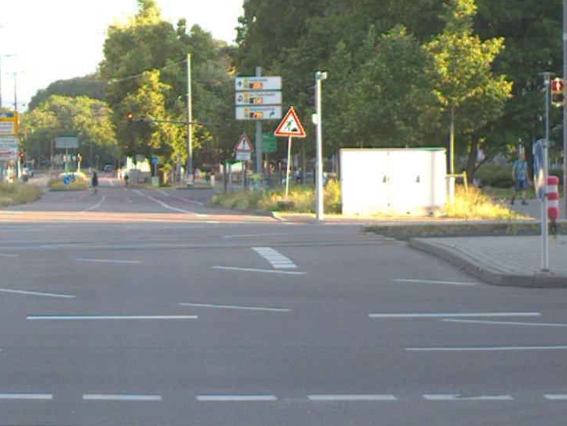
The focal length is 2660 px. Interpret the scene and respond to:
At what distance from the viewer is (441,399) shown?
54.4 feet

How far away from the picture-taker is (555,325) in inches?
864

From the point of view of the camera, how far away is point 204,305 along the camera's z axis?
24454mm

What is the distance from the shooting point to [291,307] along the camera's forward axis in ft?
78.7

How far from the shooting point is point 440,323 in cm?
2231

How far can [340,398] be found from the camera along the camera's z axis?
1652cm

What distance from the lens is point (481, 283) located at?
88.5 feet
